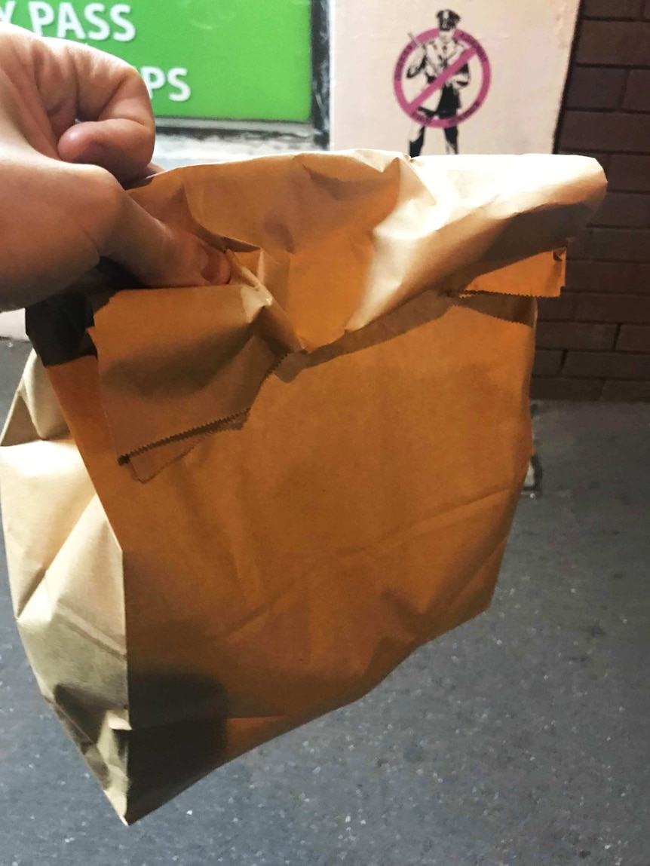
**Question:** Check whether the distance from the camera to the folded top of paper bag seen at [314, 267] exceeds 0.4 m.
**Answer:** Yes.

**Question:** Find the depth of the point at [268, 369]. Report lengths in m.
**Answer:** Looks like 0.464 m.

**Question:** Less than 0.4 m from the camera: is that where the point at [405, 340] is?
**Answer:** No.

**Question:** what depth is the point at [19, 494] at
Report lengths in m.
**Answer:** It's roughly 0.490 m from the lens.

**Question:** Tell me if the point at [390, 278] is beyond 0.8 m from the camera.
**Answer:** No.

**Question:** Could you tell me how far apart the folded top of paper bag seen at [314, 267] and the point at [19, 494] really are (m)?
**Answer:** Just about 0.182 m.

**Question:** How far do you reckon the point at [268, 369] is from the point at [405, 340] (m)?
**Answer:** The distance is about 0.073 m.

